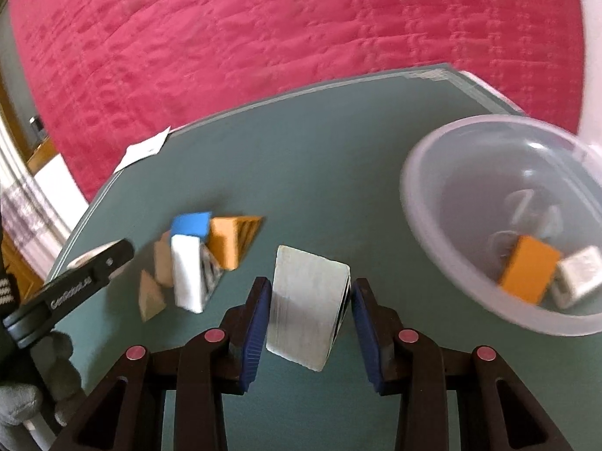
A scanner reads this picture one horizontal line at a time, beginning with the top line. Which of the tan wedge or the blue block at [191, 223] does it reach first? The blue block.
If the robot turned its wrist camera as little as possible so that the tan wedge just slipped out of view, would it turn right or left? Right.
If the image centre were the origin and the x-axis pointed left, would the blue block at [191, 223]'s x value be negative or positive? Positive.
